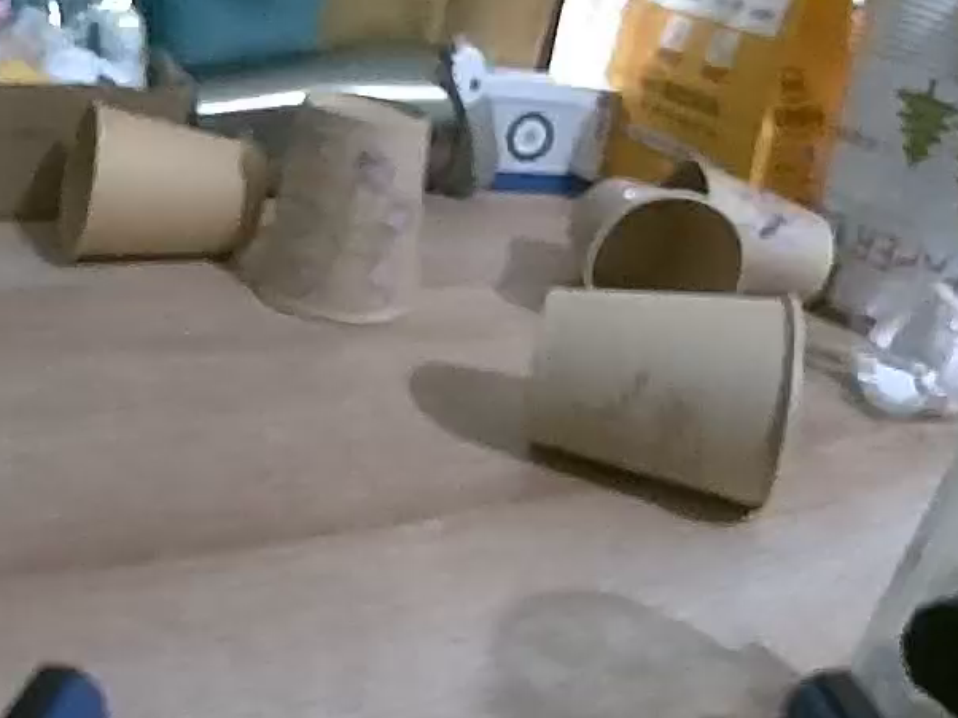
Input: Is the cup at 661,386 farther from or closer to the camera than the yellow bag at 731,56? State which.
Output: Closer.
Input: For moving the cup at 661,386 to the yellow bag at 731,56, state the direction in the image: up or down.
Output: Up.
Input: Is the cup at 661,386 narrower than a width of 3 centimetres? Answer yes or no.
Output: No.
